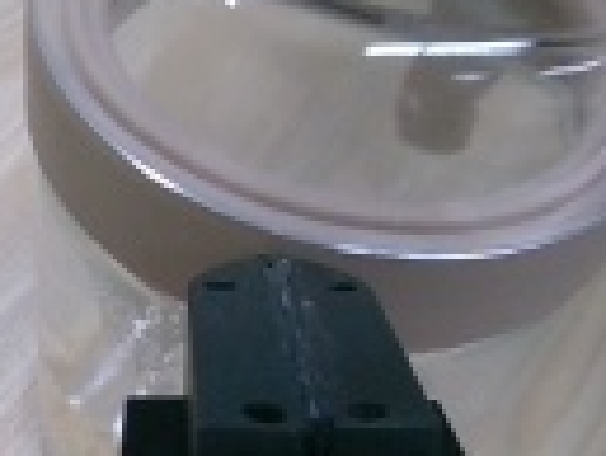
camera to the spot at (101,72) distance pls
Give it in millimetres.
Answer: Somewhere near 120mm.
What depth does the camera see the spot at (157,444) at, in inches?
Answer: Estimated at 3.4in.
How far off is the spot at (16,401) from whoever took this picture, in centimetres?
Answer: The spot at (16,401) sits about 18.9cm away.
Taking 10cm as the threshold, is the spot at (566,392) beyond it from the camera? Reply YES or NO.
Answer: YES
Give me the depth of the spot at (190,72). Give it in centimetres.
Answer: 12.2cm from the camera.
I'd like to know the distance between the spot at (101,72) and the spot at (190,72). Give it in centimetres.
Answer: 1.0cm
